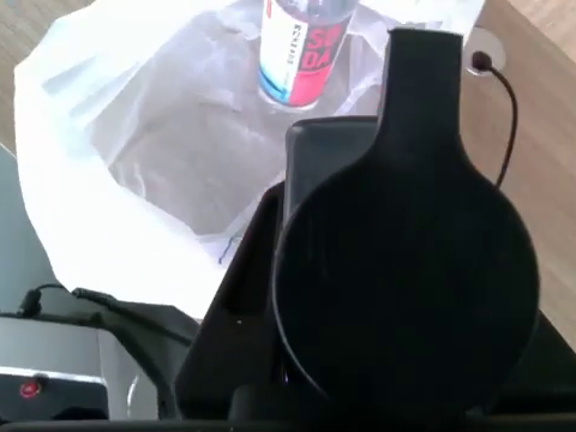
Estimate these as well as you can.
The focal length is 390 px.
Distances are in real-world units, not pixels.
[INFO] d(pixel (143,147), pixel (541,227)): 35.7 centimetres.
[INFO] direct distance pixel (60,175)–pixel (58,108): 5.0 centimetres.
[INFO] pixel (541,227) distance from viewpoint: 32.7 centimetres.
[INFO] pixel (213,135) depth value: 36.2 centimetres.
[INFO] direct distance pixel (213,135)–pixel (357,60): 15.9 centimetres.
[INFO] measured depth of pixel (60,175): 24.6 centimetres.
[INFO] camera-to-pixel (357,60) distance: 38.1 centimetres.
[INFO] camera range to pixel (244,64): 36.2 centimetres.
